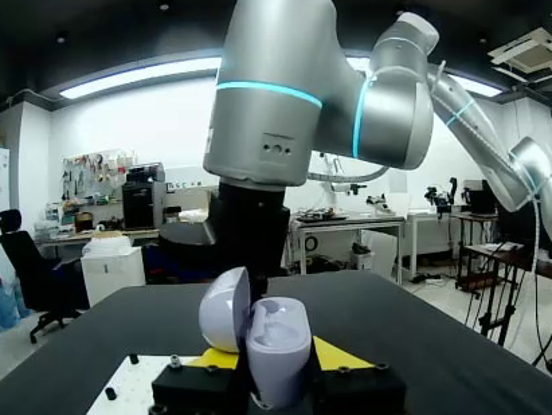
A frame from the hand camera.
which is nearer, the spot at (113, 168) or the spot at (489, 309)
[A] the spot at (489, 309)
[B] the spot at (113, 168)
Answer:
A
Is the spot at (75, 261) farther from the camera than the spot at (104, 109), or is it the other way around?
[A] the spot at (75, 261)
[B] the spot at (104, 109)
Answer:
B
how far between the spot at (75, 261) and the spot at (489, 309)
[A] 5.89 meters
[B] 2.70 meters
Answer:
B
